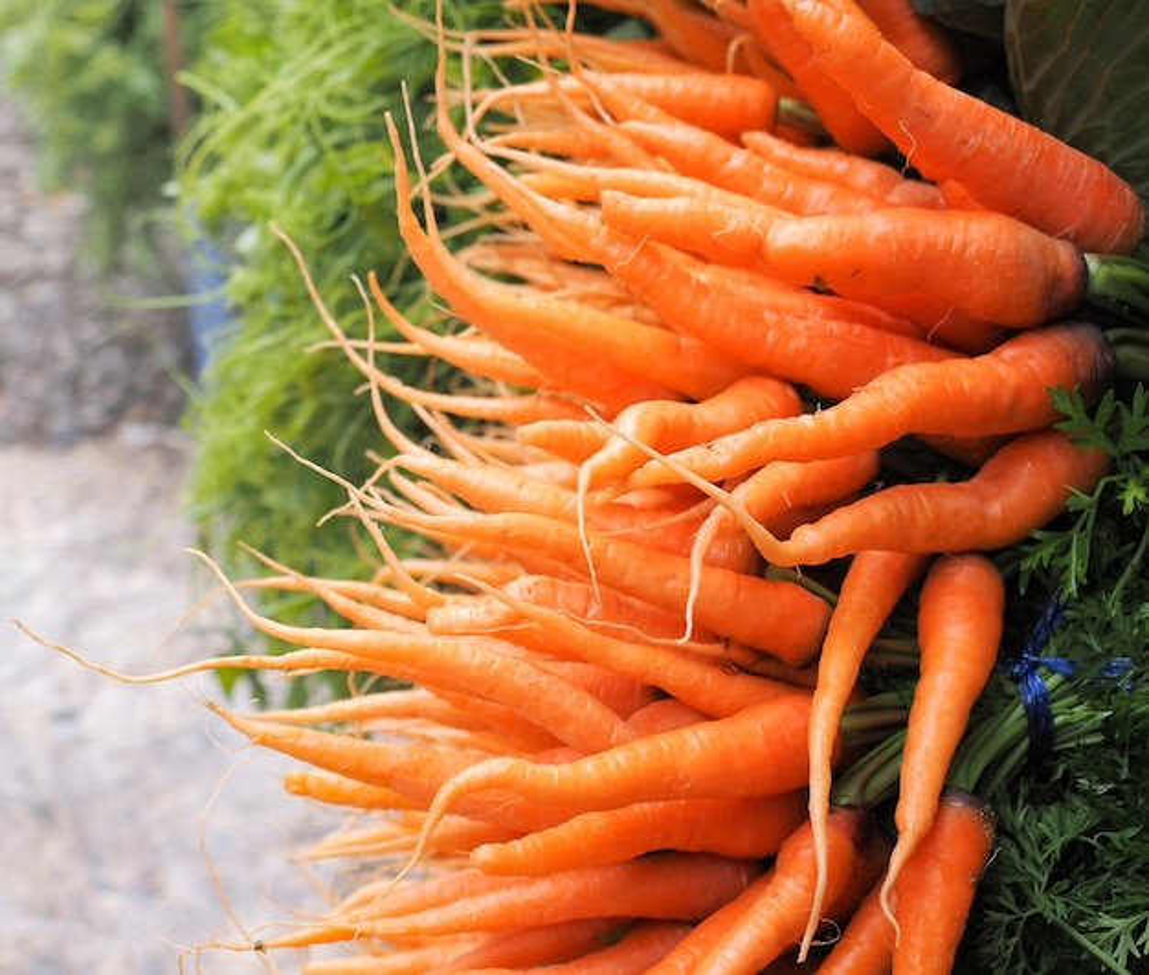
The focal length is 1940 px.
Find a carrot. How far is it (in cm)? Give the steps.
Location: (555, 900)
Edge pixels: (265, 941), (757, 871)
Apparent size = √((757 − 265)² + (941 − 871)²) = 497 px
Physical size ≈ 16.0 cm
Depth = focal length × physical size ÷ apparent size = 1940 × 16.0 ÷ 497 = 62.5 cm
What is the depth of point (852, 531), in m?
0.58
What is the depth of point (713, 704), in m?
0.62
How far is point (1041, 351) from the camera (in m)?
0.60
